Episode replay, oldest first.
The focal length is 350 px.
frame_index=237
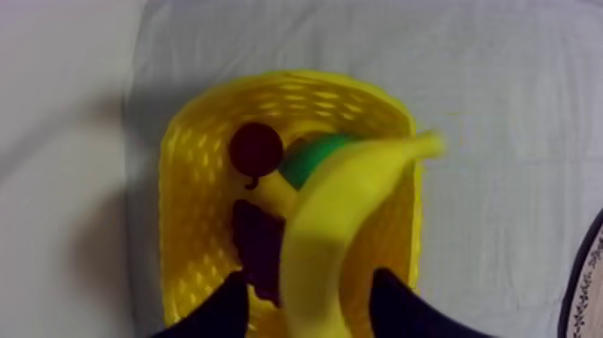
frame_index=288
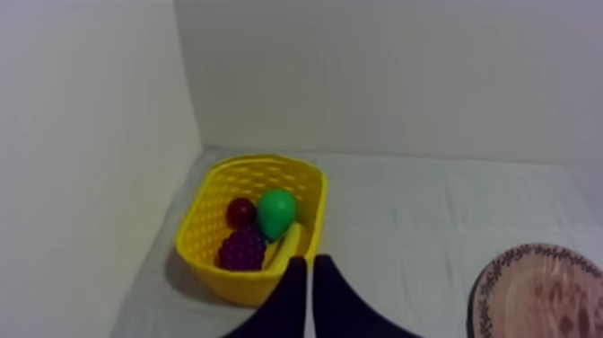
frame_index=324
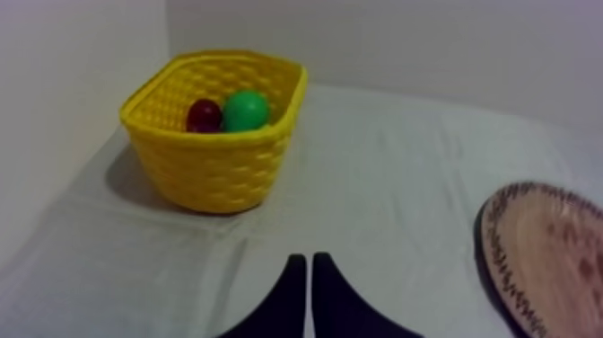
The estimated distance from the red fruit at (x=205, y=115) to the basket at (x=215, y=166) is 6.8 inches.
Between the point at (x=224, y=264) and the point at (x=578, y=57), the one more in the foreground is the point at (x=224, y=264).
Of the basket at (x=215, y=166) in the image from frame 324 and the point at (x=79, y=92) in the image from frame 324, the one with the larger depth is the point at (x=79, y=92) in the image from frame 324.
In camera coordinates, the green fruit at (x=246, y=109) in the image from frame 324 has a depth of 16.9 inches.
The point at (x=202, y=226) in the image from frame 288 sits 19.3 inches from the camera.
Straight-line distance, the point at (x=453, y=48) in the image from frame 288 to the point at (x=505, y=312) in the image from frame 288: 17.8 inches.
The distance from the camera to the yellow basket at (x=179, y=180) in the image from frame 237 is 10.6 inches.
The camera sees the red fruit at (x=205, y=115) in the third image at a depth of 18.1 inches.
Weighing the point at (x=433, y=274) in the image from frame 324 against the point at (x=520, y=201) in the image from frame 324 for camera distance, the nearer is the point at (x=433, y=274) in the image from frame 324.
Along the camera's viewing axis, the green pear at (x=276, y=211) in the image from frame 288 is 20.7 inches out.
